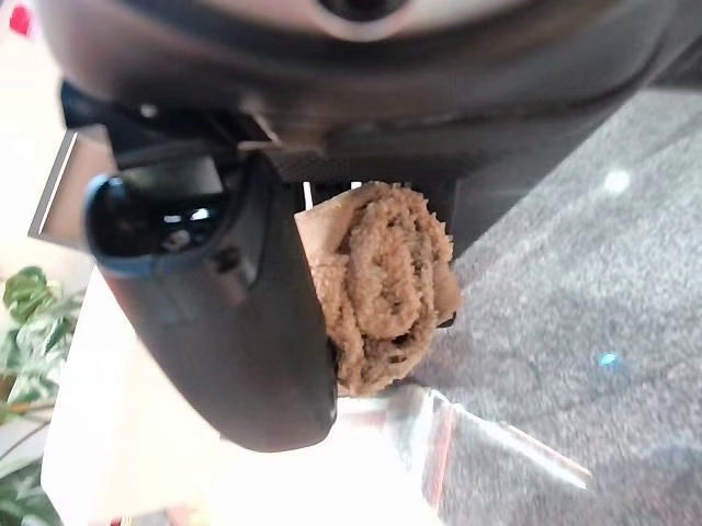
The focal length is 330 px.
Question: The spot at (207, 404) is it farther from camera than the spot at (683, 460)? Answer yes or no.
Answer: No

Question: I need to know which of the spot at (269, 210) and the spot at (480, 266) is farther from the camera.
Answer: The spot at (480, 266)

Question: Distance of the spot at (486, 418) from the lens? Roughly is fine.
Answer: 45 cm

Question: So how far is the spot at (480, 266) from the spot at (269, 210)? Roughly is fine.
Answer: 53 cm

